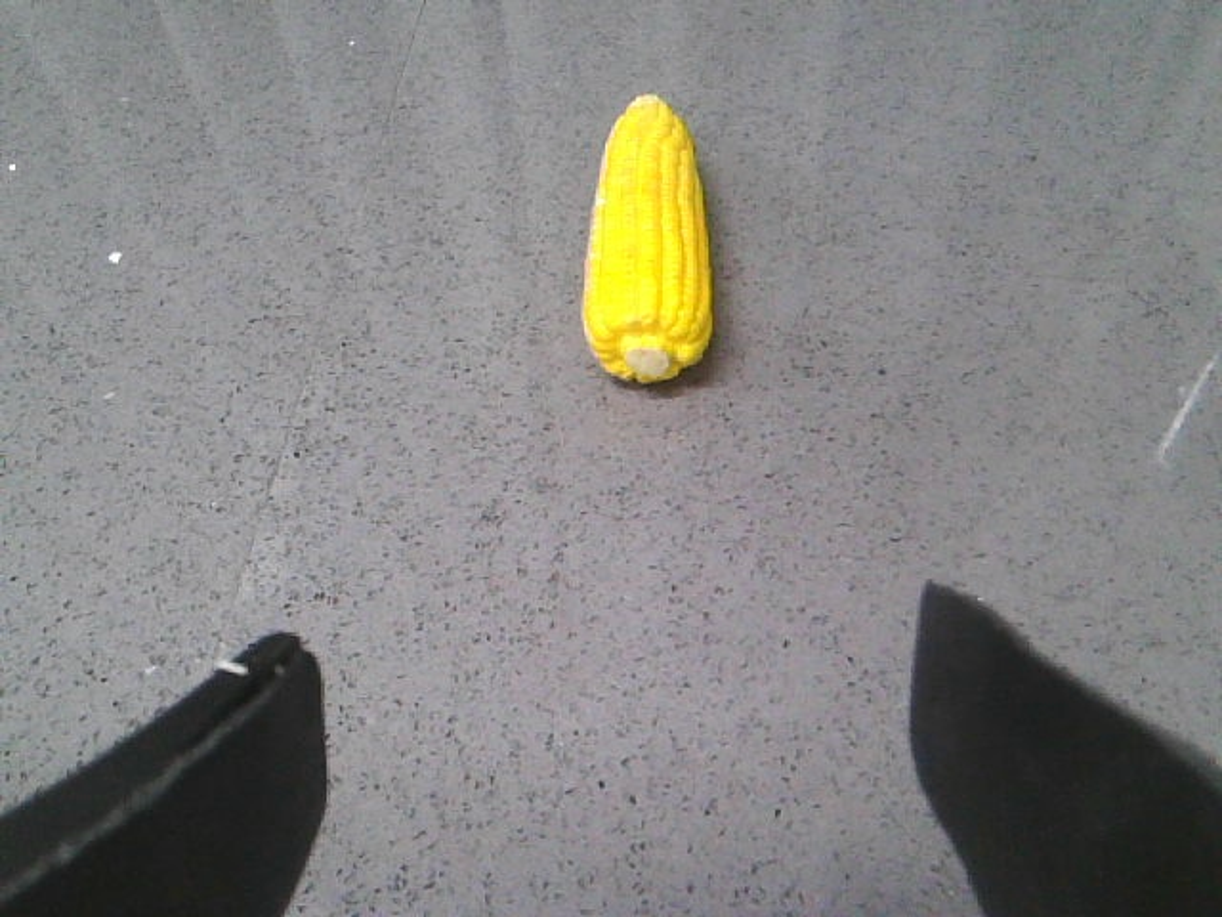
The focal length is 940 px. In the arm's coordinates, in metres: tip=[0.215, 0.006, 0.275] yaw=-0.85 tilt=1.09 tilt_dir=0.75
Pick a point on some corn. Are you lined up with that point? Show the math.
Corn: at (646, 314)
Where the gripper would land if lowered vertically: below the picture
Gap right in the picture ≈ 0.004 m
Gap up in the picture ≈ 0.212 m
Picture right, in the arm's axes = (cos(yaw), sin(yaw)) = (cos(-0.85), sin(-0.85)) = (0.660, -0.751)
Picture up, in the arm's axes = (-sin(yaw), cos(yaw)) = (0.751, 0.660)
Move = gap right × picture right + gap up × picture up = 0.004 × (0.660, -0.751) + 0.212 × (0.751, 0.660) = (0.162, 0.137) m
Target = tip + move = (0.215, 0.006) + (0.162, 0.137) = (0.377, 0.143) m
Distance to move = √(0.162² + 0.137²) = 0.212 m
Lined up (within 0.02 m)? 0.212 ≥ 0.02, so no
